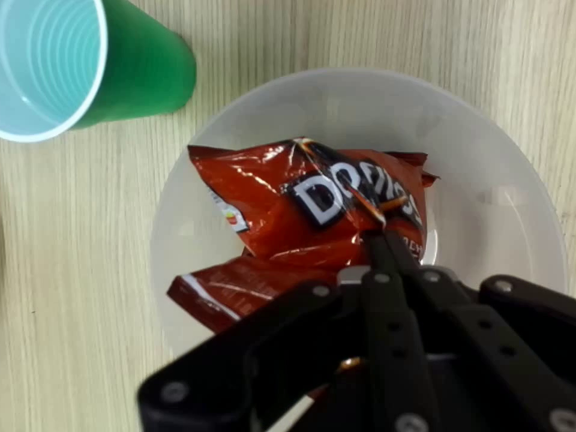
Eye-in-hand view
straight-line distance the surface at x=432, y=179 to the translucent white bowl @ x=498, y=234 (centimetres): 5.2
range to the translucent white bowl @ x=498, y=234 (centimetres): 26.4
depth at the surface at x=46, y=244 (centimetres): 35.9
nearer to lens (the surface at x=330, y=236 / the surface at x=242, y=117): surface at x=330, y=236
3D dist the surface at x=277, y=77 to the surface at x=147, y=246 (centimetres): 15.7
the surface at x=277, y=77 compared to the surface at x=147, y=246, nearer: surface at x=277, y=77
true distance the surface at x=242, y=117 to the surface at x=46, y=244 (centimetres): 21.8
